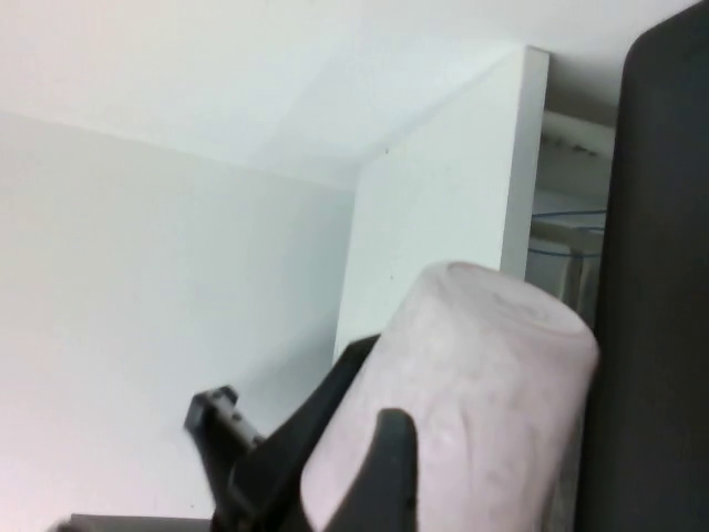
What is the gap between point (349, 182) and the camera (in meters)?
1.33

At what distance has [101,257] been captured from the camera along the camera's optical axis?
1.22 metres

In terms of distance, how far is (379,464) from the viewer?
0.09 meters

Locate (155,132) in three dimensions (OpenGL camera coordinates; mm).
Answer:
(-330, 248, -1172)

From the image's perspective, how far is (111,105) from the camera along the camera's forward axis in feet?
3.51

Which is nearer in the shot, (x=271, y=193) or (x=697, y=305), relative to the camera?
(x=697, y=305)

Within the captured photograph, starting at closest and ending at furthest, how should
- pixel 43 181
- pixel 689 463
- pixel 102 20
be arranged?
pixel 689 463 < pixel 102 20 < pixel 43 181

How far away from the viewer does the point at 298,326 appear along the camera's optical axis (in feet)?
4.47

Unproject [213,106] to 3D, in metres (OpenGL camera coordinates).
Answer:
(-0.199, 0.253, -1.013)

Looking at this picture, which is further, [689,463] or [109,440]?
[109,440]

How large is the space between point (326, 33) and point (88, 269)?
68.8 cm

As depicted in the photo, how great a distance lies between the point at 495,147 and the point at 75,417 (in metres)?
0.87

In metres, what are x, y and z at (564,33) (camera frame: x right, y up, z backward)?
(0.216, 0.238, -0.666)

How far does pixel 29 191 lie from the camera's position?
1168 millimetres

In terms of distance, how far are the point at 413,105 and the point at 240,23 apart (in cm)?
25.7

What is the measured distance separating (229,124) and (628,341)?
719 mm

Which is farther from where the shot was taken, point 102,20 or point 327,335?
point 327,335

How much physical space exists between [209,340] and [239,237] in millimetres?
209

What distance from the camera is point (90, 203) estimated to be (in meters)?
1.21

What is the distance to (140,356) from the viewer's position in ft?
4.07

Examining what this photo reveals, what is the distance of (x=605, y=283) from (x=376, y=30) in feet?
1.16

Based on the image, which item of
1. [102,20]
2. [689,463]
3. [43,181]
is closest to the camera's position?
[689,463]

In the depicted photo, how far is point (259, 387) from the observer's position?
1.33 m
